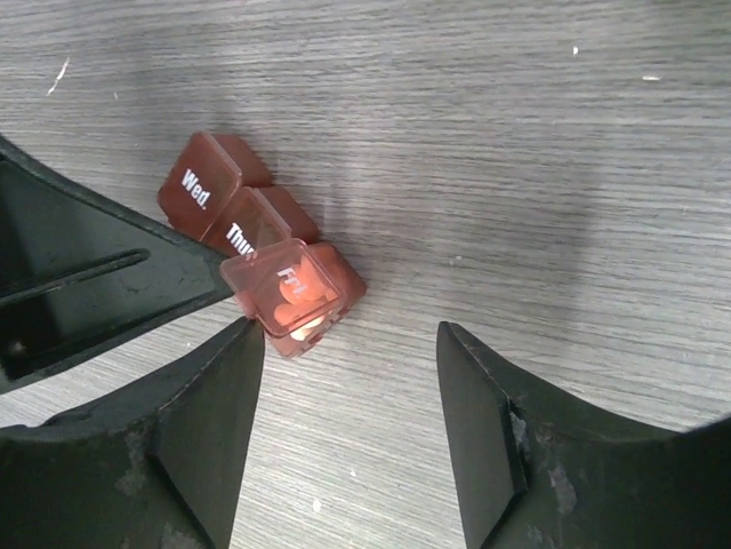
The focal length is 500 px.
Prompt: Distance of the spot at pixel (5,412) from the lens?
Response: 334 mm

Prompt: Distance of the spot at pixel (563,262) from the lens?
Response: 156 mm

Prompt: Distance of the spot at pixel (338,351) from the lens?
Response: 200 mm

